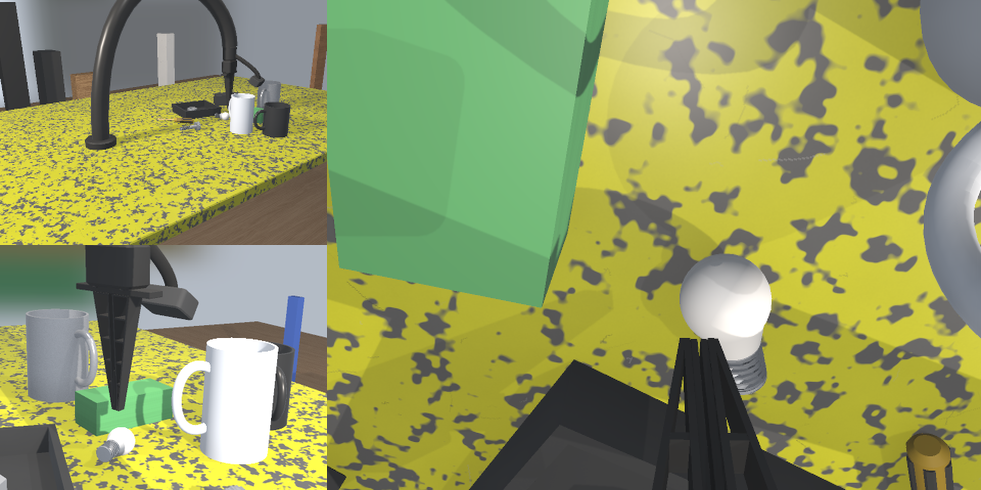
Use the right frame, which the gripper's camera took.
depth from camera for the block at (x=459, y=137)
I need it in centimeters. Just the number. 10
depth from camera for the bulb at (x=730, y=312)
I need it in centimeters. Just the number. 13
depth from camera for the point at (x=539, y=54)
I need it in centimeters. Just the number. 9
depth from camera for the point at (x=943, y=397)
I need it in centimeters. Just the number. 19
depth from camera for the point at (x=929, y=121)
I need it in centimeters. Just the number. 13
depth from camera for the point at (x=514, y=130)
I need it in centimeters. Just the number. 10
